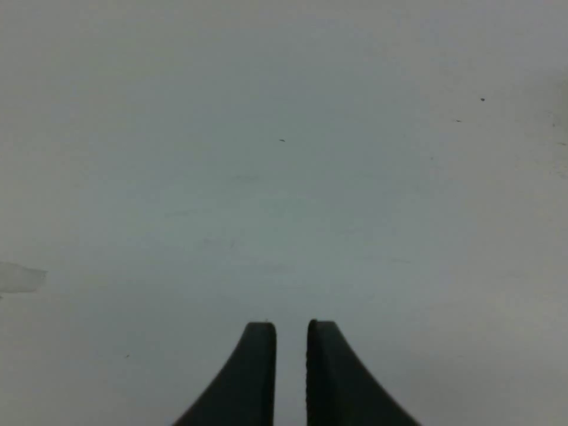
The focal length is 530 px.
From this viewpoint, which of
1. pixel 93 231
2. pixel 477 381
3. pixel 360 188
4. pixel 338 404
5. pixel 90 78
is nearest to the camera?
pixel 338 404

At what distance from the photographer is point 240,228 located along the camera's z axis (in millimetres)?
301

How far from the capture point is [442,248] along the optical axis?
0.308 meters

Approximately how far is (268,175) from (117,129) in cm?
10.7

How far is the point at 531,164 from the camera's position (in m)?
0.383

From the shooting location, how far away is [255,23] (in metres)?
0.499

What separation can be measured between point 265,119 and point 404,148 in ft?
0.329

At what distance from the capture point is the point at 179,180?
12.76 inches

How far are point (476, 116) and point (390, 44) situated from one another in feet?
0.407

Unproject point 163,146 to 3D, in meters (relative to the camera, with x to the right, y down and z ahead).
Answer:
(-0.079, -0.043, 0.348)

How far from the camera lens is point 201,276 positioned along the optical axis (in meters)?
0.272

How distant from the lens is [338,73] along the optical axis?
0.447m

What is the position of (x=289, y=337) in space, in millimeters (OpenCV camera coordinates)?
(2, 59, 252)

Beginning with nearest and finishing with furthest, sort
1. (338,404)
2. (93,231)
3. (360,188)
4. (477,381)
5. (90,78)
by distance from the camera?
(338,404) → (477,381) → (93,231) → (360,188) → (90,78)

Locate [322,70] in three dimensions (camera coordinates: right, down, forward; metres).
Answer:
(0.032, -0.118, 0.447)

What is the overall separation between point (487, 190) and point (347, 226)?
10.7cm

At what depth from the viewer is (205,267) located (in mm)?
277

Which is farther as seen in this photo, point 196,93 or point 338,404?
point 196,93

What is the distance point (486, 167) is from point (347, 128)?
0.326 feet

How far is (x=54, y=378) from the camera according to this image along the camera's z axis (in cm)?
22.3

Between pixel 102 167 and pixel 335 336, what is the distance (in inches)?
10.01

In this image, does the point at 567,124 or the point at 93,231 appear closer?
the point at 93,231

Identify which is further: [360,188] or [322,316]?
[360,188]
